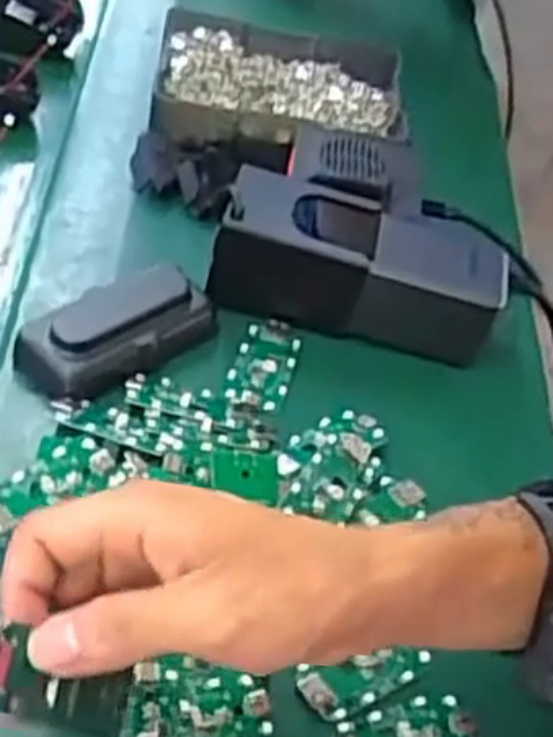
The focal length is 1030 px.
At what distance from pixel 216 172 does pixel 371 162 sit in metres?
0.097

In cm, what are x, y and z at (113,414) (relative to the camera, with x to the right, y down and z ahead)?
(-8.0, 2.3, 50.3)

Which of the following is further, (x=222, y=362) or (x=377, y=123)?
(x=377, y=123)

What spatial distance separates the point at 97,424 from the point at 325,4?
0.584 meters

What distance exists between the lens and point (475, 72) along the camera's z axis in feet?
2.943

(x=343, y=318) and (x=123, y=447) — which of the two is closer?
(x=123, y=447)

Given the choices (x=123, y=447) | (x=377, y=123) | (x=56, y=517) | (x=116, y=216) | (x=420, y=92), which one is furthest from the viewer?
(x=420, y=92)

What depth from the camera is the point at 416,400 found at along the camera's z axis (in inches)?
23.22

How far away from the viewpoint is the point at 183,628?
1.020ft

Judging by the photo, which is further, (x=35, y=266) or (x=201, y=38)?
(x=201, y=38)

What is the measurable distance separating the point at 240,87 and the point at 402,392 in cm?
25.5

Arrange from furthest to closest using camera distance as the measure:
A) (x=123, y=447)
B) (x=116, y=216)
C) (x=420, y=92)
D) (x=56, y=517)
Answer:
1. (x=420, y=92)
2. (x=116, y=216)
3. (x=123, y=447)
4. (x=56, y=517)

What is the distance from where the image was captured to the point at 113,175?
2.150 feet

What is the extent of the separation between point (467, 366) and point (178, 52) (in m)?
0.288

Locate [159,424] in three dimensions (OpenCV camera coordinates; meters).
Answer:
(-0.057, 0.027, 0.499)

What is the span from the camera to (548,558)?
1.238ft

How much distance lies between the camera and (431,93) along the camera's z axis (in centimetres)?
88.9

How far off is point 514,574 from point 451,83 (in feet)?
1.996

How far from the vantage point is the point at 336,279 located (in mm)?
559

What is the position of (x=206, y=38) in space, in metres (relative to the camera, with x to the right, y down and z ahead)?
(-0.048, -0.221, 0.716)

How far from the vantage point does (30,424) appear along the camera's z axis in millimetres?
506

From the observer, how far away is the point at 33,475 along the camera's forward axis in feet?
1.489

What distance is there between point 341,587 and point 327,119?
42.9 centimetres
